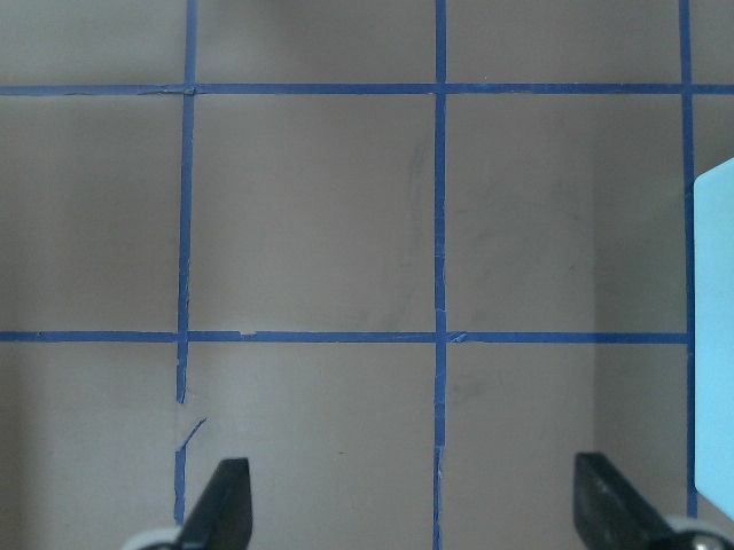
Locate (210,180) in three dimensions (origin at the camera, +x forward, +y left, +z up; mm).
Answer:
(512, 158, 88)

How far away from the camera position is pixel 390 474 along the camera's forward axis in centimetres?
50.3

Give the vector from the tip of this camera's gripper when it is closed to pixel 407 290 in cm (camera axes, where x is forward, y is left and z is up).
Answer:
(34.8, -2.2, 4.2)

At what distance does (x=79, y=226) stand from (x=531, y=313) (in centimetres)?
44.3

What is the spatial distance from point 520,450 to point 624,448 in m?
0.099

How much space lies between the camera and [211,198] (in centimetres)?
51.2

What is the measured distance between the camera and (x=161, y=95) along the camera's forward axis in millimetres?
514

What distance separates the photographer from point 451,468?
503 mm

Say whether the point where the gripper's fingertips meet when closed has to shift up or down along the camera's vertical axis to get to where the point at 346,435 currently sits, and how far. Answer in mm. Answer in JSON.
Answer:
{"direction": "down", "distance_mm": 97}

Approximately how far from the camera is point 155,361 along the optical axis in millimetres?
508

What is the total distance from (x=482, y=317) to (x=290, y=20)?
0.344 metres

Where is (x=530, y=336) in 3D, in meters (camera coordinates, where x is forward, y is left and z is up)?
(0.506, -0.149, -0.062)

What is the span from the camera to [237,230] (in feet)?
1.675

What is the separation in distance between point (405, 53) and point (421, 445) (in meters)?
0.378

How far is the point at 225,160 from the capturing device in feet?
1.682

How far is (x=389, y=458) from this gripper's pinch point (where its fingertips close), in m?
0.364

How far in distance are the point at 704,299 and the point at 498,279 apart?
188mm

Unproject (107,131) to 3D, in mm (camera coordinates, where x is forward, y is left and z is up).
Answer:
(514, 259, 137)

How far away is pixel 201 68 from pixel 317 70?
113 millimetres

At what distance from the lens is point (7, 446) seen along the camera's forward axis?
507mm

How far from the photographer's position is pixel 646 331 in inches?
19.85

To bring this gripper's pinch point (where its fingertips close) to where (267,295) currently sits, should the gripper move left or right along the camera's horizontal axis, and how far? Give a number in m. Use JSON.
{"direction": "left", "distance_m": 0.113}
